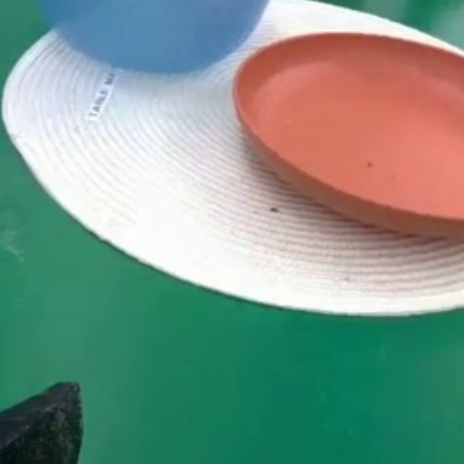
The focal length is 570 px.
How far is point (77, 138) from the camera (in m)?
0.334
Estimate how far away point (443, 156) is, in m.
0.351
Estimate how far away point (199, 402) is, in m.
0.229
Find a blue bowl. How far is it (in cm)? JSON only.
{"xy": [145, 30], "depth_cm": 34.3}
